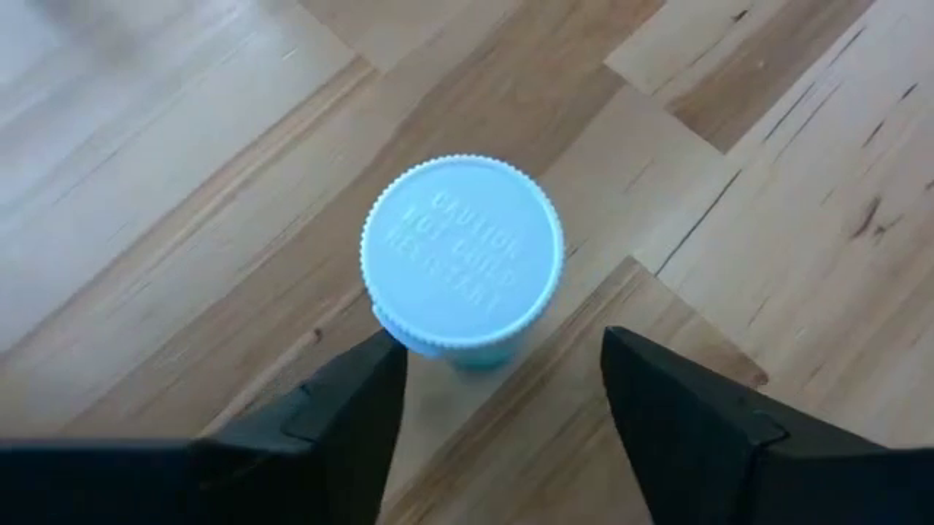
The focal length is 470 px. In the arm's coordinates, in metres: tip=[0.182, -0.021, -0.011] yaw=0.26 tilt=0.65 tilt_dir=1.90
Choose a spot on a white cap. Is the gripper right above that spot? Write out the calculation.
White cap: at (460, 261)
Where the gripper would land: (513, 348)
Error right in the image ≈ -0.007 m
Error up in the image ≈ 0.003 m
Image right, in the arm's axes = (cos(yaw), sin(yaw)) = (cos(0.26), sin(0.26)) = (0.966, 0.257)
Image up, in the arm's axes = (-sin(yaw), cos(yaw)) = (-0.257, 0.966)
Move = error right × image right + error up × image up = -0.007 × (0.966, 0.257) + 0.003 × (-0.257, 0.966) = (-0.008, 0.001) m
New position = tip + move = (0.182, -0.021) + (-0.008, 0.001) = (0.174, -0.020) m
Length of the move = √((-0.008)² + 0.001²) = 0.008 m
Lined up (within 0.02 m)? 0.008 < 0.02, so yes
